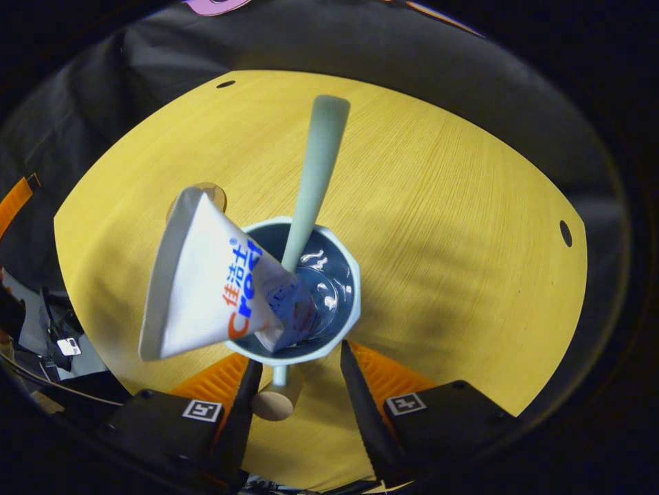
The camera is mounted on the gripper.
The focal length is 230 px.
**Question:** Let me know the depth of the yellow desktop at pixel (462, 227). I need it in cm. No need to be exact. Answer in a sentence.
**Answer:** From where the picture was taken, the yellow desktop at pixel (462, 227) is about 22 cm away.

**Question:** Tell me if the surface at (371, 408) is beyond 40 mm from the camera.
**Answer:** yep

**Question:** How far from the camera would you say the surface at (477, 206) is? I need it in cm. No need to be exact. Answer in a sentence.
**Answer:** From the lens, the surface at (477, 206) is about 24 cm away.

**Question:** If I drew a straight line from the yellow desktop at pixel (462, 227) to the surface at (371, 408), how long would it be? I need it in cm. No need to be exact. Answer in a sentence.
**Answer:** The yellow desktop at pixel (462, 227) and the surface at (371, 408) are 23 cm apart.

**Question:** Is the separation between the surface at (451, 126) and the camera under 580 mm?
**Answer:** yep

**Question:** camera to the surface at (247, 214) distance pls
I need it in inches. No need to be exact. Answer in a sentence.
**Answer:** In camera coordinates, the surface at (247, 214) has a depth of 9 in.

